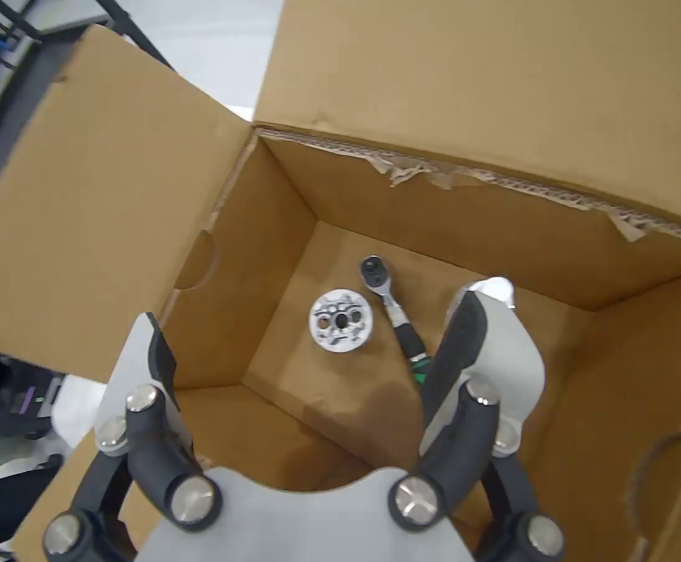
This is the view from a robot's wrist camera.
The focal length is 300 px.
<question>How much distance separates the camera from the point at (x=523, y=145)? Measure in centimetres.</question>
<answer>16.0 cm</answer>
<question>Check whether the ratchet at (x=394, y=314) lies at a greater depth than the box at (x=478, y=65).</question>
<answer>yes</answer>
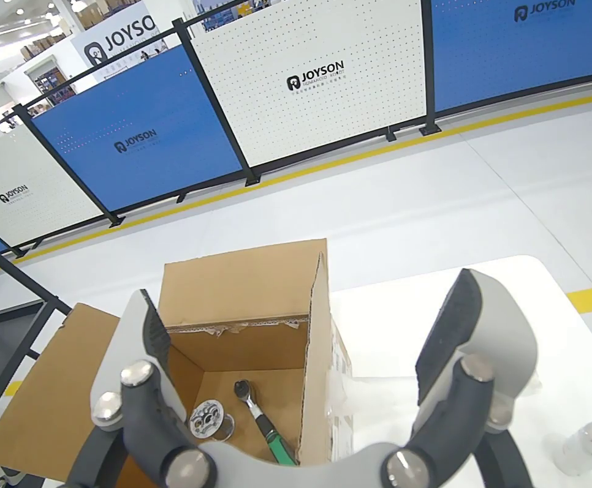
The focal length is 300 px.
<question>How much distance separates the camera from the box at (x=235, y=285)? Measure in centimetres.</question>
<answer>46.3 cm</answer>
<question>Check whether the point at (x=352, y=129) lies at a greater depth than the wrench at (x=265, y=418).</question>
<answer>yes</answer>
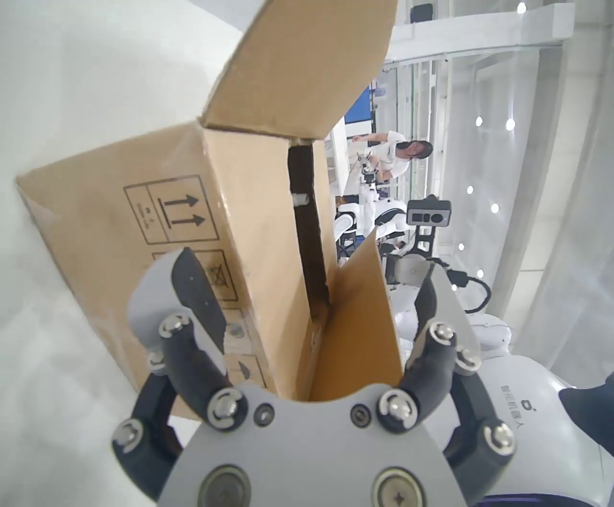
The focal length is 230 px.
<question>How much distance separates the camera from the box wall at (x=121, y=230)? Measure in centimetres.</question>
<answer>13.5 cm</answer>
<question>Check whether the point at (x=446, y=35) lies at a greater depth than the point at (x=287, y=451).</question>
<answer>yes</answer>
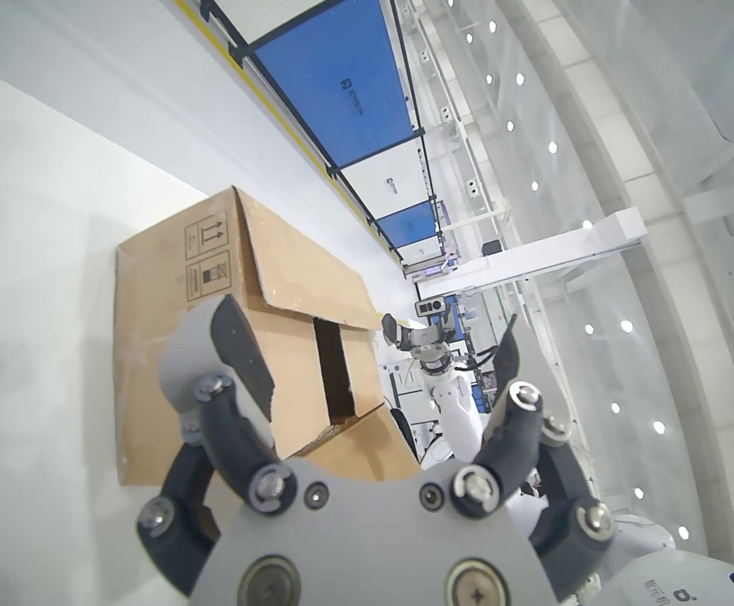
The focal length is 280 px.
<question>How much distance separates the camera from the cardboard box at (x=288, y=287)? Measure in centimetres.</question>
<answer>26.4 cm</answer>
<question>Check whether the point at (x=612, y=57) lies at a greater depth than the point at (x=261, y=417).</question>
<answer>yes</answer>
